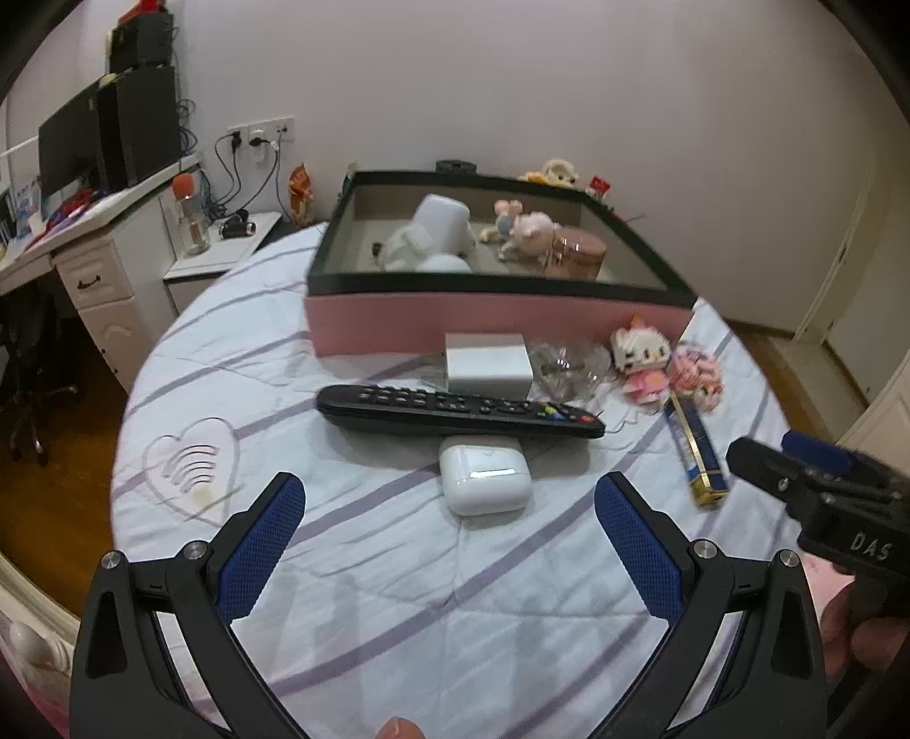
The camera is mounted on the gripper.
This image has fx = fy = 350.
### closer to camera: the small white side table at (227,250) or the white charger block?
the white charger block

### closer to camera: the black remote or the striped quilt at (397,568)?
the striped quilt

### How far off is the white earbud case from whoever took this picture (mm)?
~150mm

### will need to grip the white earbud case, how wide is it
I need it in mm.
~42mm

